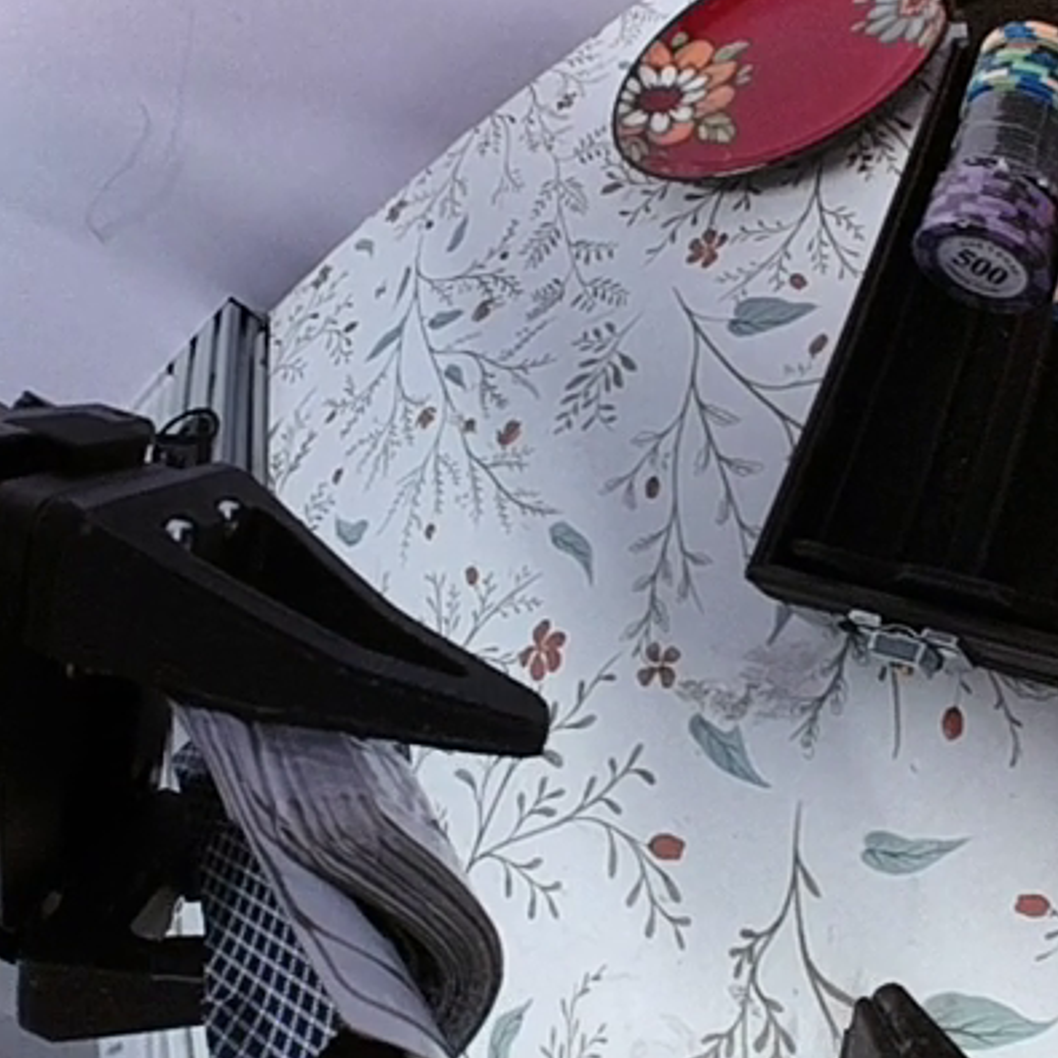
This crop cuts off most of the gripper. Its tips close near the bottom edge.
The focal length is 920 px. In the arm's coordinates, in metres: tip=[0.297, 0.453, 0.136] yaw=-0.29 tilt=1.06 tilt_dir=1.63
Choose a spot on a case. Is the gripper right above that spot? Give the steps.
Case: at (989, 491)
Spot straight below the gripper: (925, 1019)
Offset right in the image ≈ 0.041 m
Offset up in the image ≈ 0.118 m
Image right, in the arm's axes = (cos(yaw), sin(yaw)) = (cos(-0.29), sin(-0.29)) = (0.958, -0.286)
Image up, in the arm's axes = (-sin(yaw), cos(yaw)) = (0.286, 0.958)
Move = offset right · image right + offset up · image up = 0.041 · (0.958, -0.286) + 0.118 · (0.286, 0.958) = (0.073, 0.101) m
Target = tip + move = (0.297, 0.453) + (0.073, 0.101) = (0.370, 0.554) m
Distance to move = √(0.073² + 0.101²) = 0.125 m
Lined up (within 0.02 m)? 0.125 ≥ 0.02, so no
